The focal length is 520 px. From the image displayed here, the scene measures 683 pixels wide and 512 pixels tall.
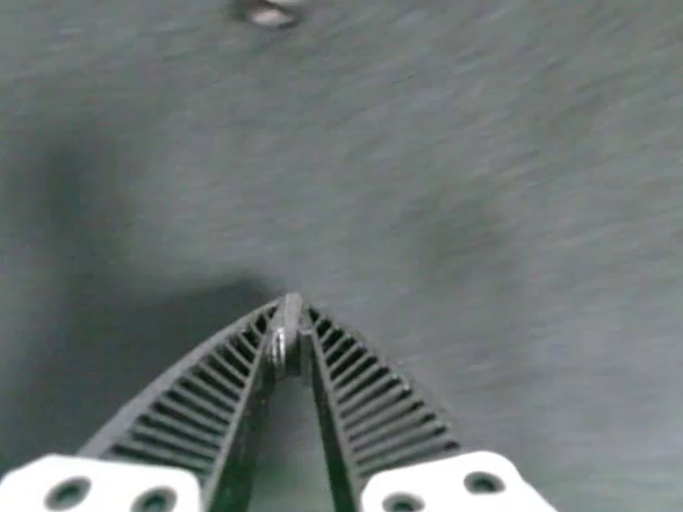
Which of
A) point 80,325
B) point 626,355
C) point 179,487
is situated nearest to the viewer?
point 179,487

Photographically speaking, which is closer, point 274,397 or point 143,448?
point 143,448

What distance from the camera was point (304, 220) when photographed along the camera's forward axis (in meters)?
0.145

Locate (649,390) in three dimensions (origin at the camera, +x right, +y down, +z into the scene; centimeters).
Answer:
(7.1, 3.1, 12.2)

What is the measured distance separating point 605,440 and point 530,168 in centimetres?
6.7

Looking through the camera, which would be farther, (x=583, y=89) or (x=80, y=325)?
(x=80, y=325)

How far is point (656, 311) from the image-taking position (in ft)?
0.405

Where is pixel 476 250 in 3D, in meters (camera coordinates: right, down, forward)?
(0.035, -0.001, 0.134)

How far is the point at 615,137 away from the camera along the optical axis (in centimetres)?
13.0

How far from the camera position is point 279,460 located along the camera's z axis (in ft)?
0.461

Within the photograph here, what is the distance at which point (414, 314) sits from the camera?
13.6cm

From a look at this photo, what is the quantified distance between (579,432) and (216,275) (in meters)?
0.101

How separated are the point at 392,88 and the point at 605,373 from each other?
9.0 cm

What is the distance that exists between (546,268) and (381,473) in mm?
75

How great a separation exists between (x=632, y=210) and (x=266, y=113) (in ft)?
0.325

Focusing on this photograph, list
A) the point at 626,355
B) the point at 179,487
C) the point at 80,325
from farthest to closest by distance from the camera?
the point at 80,325
the point at 626,355
the point at 179,487

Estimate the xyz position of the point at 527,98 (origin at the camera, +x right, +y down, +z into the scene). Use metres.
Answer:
(0.048, -0.041, 0.135)

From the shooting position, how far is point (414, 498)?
0.074 m

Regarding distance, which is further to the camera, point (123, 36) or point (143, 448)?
point (123, 36)

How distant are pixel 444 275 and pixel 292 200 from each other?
47mm

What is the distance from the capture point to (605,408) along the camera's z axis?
124mm

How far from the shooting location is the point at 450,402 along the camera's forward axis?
132mm

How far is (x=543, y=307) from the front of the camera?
0.129 m
